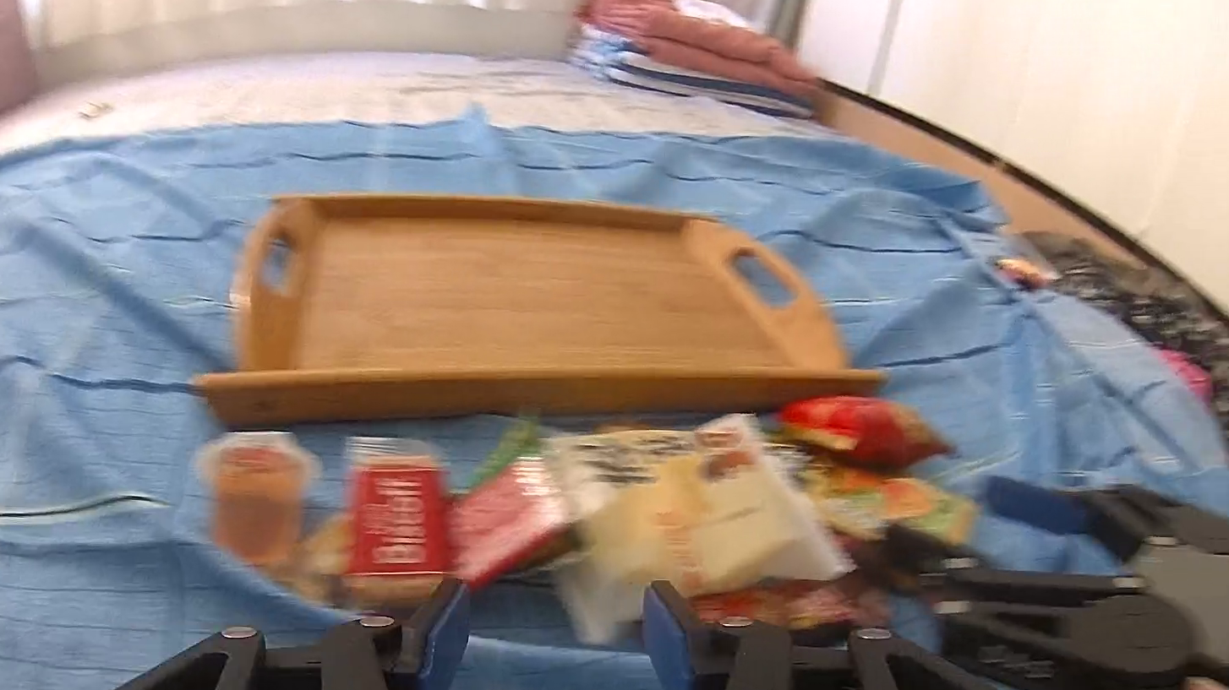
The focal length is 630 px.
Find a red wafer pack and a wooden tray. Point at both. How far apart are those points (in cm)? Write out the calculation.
Red wafer pack: at (397, 497), depth ≈ 21.8 cm
Wooden tray: at (406, 303), depth ≈ 35.7 cm
Offset in the image plane ≈ 10.6 cm
Depth offset = 35.7 - 21.8 = 13.9 cm
Distance = sqrt(offset in the image plane^2 + depth offset^2) = sqrt(10.6^2 + 13.9^2) = 17.5 cm
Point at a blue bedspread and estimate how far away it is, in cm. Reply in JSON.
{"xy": [59, 280], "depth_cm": 33.1}
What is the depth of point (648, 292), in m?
0.419
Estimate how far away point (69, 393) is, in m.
0.251
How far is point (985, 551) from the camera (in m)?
0.270
